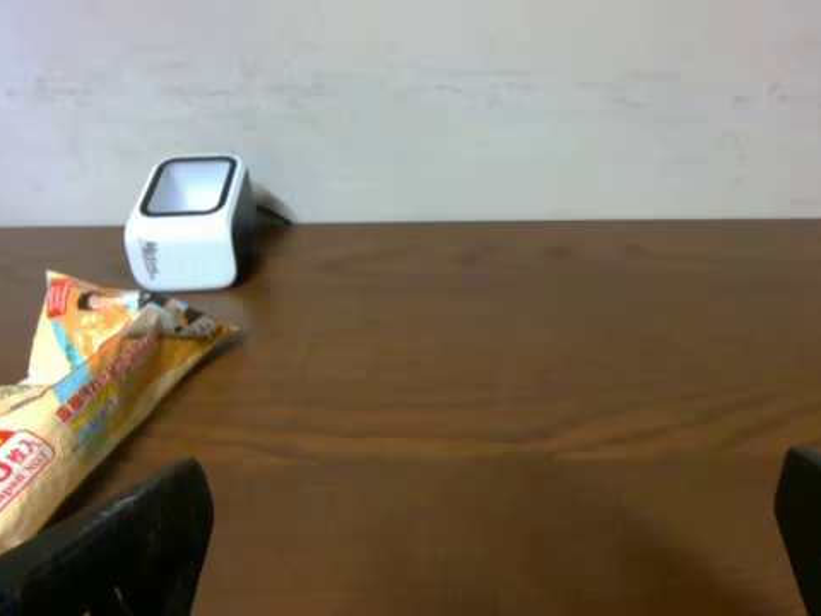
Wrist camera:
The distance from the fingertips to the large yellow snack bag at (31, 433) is 27.7 centimeters.
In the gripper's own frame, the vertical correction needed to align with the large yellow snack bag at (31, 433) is 9.5 centimeters down.
